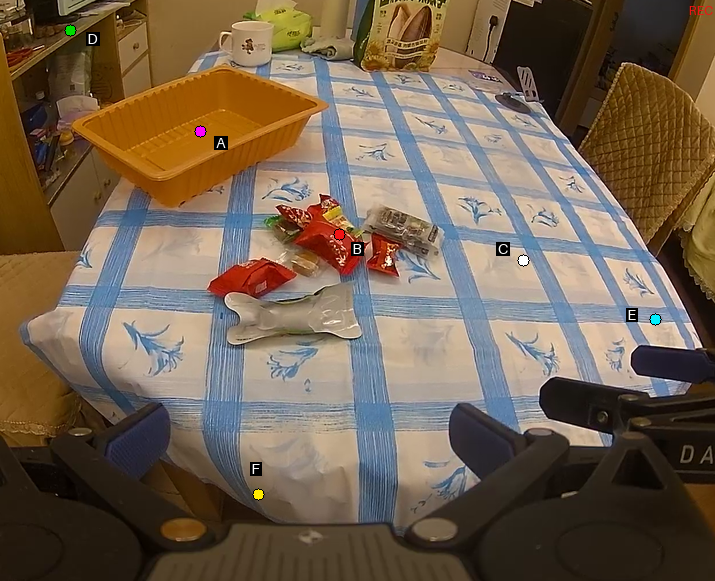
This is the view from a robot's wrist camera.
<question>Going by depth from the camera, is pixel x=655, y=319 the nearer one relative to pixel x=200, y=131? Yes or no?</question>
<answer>yes</answer>
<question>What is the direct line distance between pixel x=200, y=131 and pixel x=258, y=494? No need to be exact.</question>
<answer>49 cm</answer>
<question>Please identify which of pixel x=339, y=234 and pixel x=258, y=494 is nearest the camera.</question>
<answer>pixel x=258, y=494</answer>
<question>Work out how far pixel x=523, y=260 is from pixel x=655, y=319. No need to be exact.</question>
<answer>22 cm</answer>
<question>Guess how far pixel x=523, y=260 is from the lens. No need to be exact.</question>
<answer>49 cm</answer>
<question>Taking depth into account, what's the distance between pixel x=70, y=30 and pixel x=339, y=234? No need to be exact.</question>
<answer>102 cm</answer>
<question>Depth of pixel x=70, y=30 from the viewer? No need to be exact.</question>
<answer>78 cm</answer>
